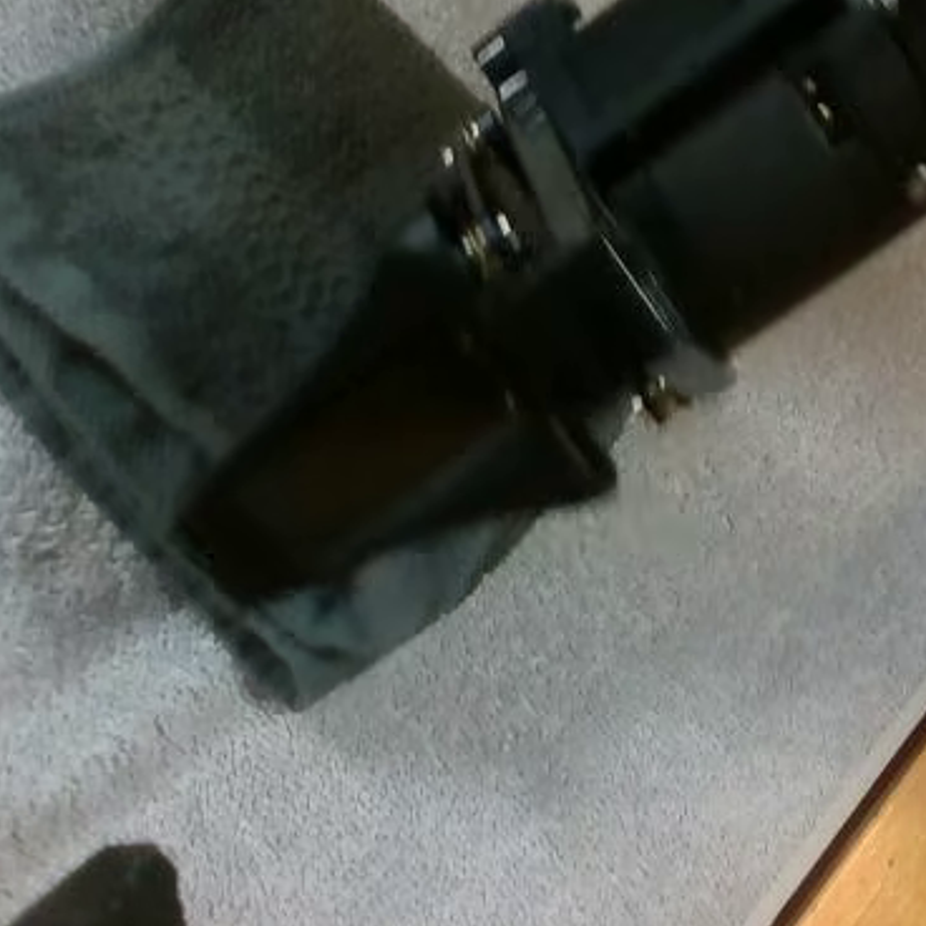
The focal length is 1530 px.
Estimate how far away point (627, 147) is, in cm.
23.7
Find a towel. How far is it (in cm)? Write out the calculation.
Position in the image: (142, 237)
Edge pixels: (74, 471), (460, 125)
Apparent size = √((460 - 74)² + (471 - 125)²) = 518 px
Physical size ≈ 12.1 cm
Depth = focal length · physical size / apparent size = 1530 · 12.1 / 518 = 35.7 cm
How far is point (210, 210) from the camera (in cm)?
33.9
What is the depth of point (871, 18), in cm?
22.9
